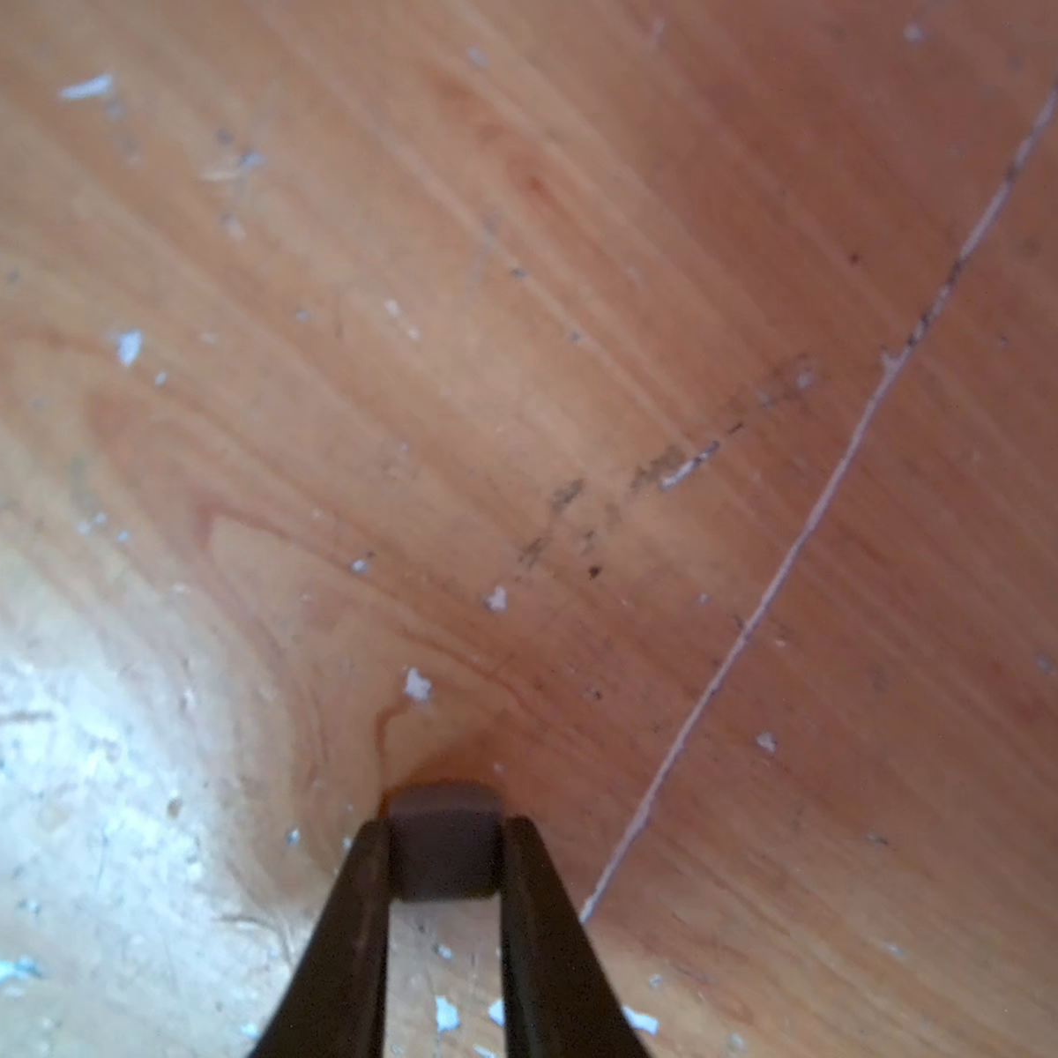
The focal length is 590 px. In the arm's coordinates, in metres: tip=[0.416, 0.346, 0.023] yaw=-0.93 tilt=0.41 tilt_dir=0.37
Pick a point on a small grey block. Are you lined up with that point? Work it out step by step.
Small grey block: pixel (444, 847)
Where the gripper would land: (452, 855)
Offset right in the image ~ -0.001 m
Offset up in the image ~ 0.002 m
Image right, in the arm's axes = (cos(yaw), sin(yaw)) = (cos(-0.93), sin(-0.93)) = (0.598, -0.802)
Image up, in the arm's axes = (-sin(yaw), cos(yaw)) = (0.802, 0.598)
Move = offset right * image right + offset up * image up = -0.001 * (0.598, -0.802) + 0.002 * (0.802, 0.598) = (0.001, 0.002) m
New position = tip + move = (0.416, 0.346) + (0.001, 0.002) = (0.417, 0.348) m
Distance to move = sqrt(0.001**2 + 0.002**2) = 0.002 m
Lined up (within 0.02 m)? 0.002 < 0.02, so yes
